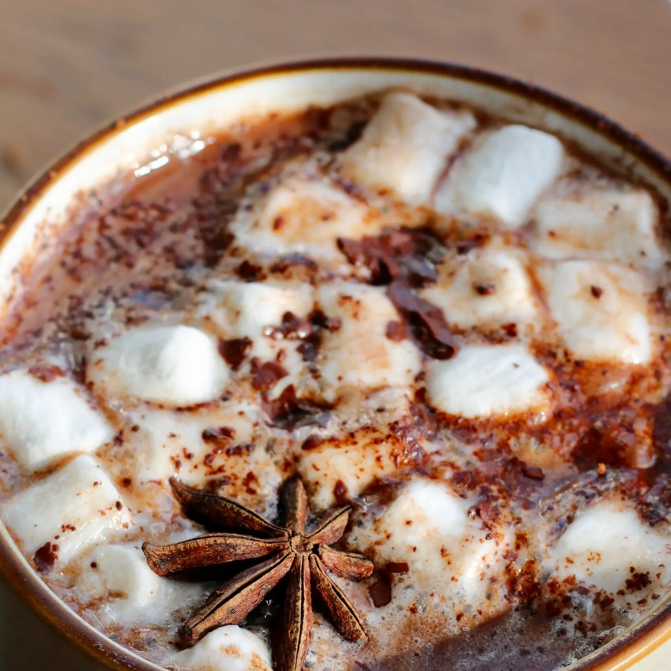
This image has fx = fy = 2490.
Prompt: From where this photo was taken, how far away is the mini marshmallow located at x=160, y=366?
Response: Around 25.5 cm.

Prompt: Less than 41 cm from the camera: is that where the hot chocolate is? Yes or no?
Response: yes

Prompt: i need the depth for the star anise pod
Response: Its depth is about 23.8 cm.

